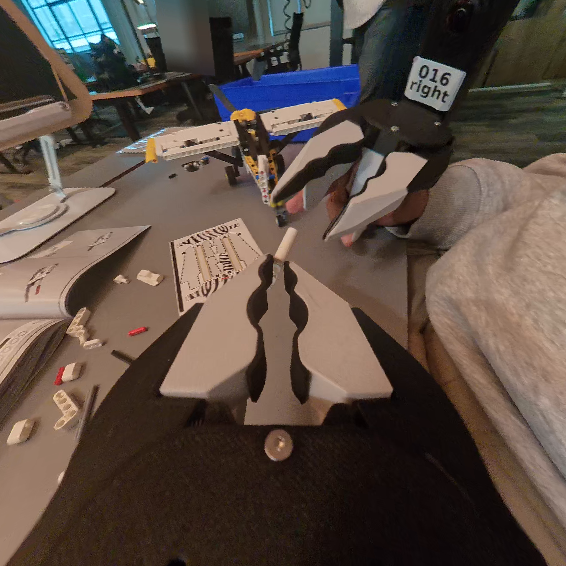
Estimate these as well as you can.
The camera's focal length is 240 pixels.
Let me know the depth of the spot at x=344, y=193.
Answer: about 246 mm
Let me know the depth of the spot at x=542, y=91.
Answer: about 2800 mm
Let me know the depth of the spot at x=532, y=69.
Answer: about 2955 mm
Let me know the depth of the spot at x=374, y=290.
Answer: about 227 mm
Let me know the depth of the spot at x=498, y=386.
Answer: about 147 mm
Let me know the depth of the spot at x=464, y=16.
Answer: about 145 mm
